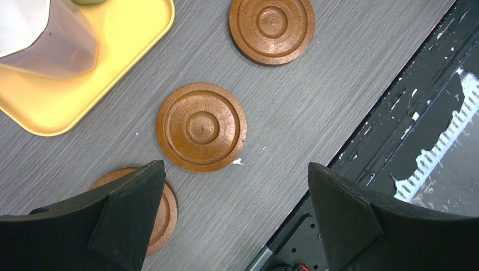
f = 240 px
Operator: How wide does the wooden coaster at (201, 128) measure in cm?
Robot: About 10.8 cm, judging by the image.
Operator: How much distance lies between the wooden coaster at (201, 128) and the orange-yellow tray at (47, 104), point to point in cm?
Robot: Close to 17.9 cm.
